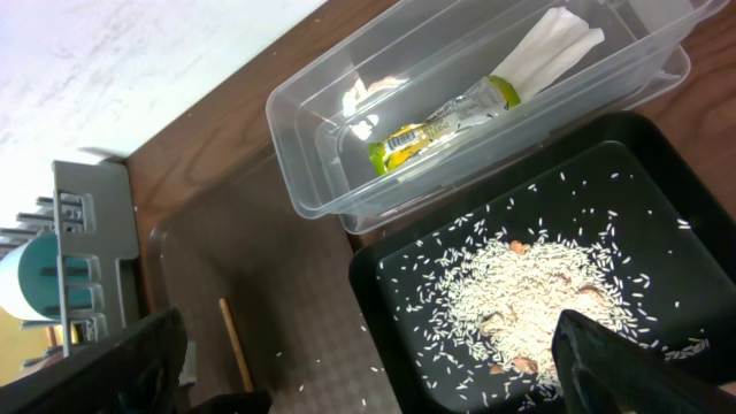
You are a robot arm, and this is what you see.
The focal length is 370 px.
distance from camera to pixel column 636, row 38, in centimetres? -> Roughly 30.5 cm from the viewpoint.
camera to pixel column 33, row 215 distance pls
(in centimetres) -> Maybe 53.2 cm.
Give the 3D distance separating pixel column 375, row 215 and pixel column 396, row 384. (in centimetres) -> It comes to 15.6 cm.
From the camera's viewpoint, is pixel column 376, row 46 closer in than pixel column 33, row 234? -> Yes.
